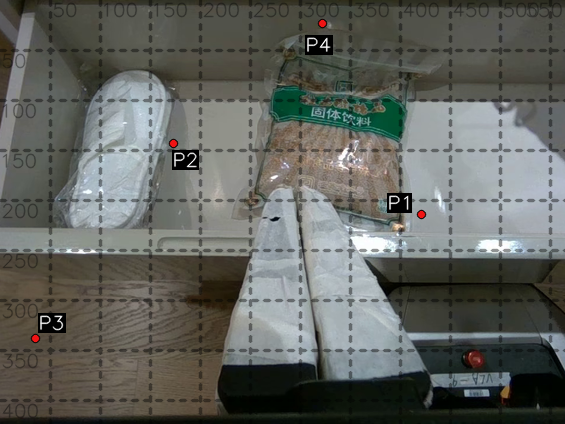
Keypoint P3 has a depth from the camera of 0.834 m.
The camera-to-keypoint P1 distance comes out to 0.557 m.
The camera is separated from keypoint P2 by 0.562 m.
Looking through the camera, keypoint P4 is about 0.471 m away.
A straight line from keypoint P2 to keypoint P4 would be 0.261 m long.
